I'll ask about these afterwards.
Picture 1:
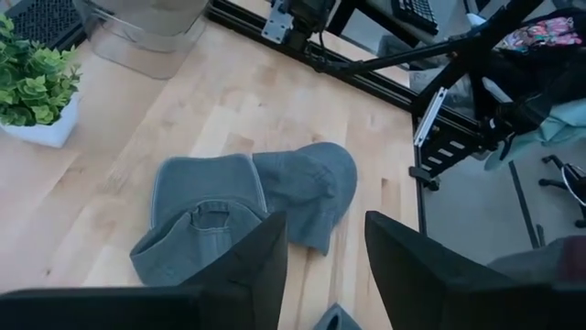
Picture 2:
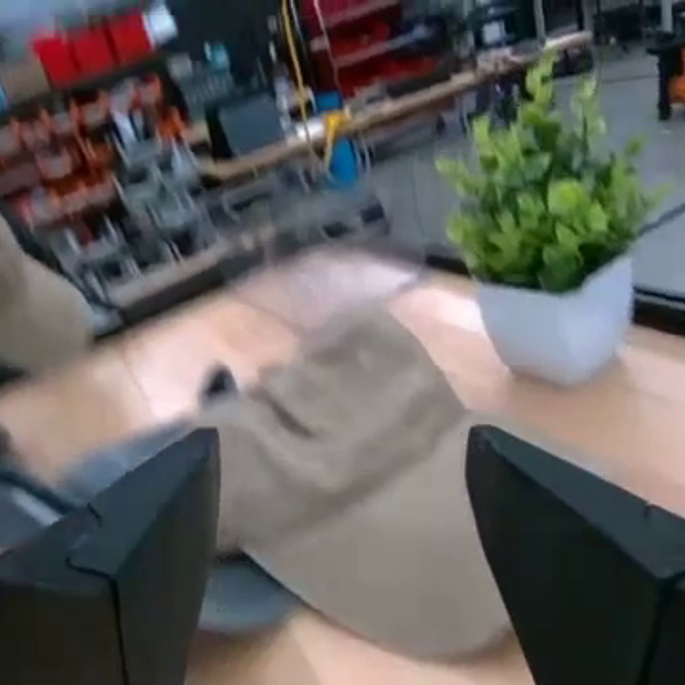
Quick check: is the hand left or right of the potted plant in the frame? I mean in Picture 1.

right

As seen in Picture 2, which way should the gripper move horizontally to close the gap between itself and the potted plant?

right

